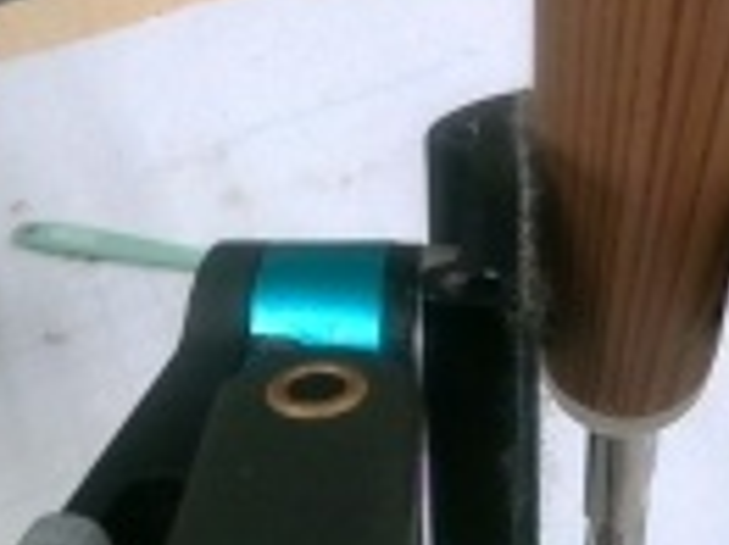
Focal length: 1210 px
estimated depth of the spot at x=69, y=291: 57.6 centimeters
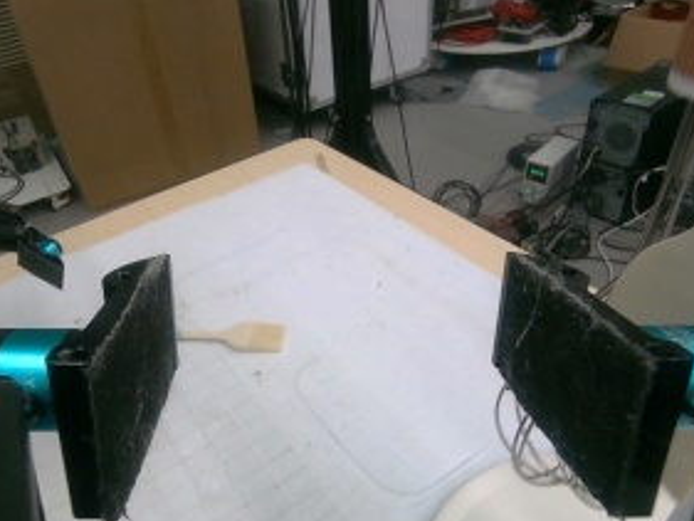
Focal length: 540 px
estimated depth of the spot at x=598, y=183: 169.4 centimeters
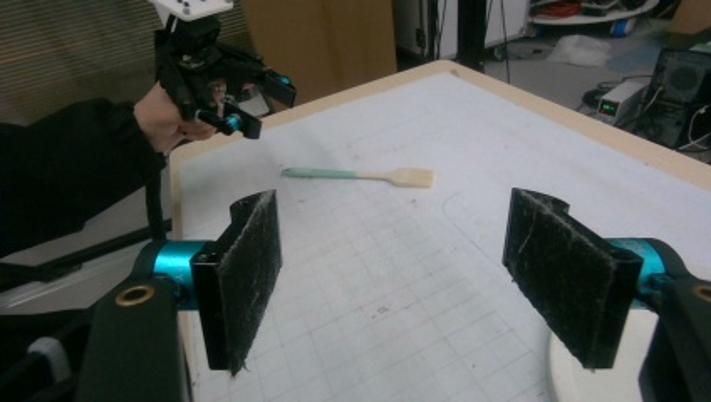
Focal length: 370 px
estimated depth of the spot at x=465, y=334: 28.4 centimeters
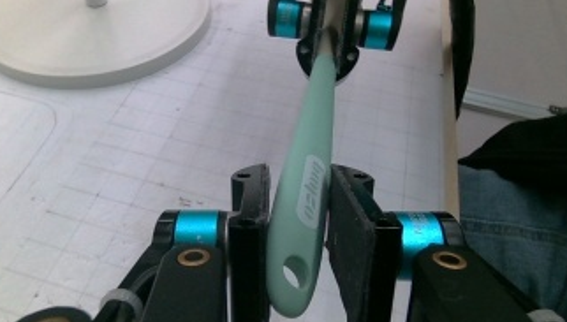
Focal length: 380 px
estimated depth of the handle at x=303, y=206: 9.2 centimeters
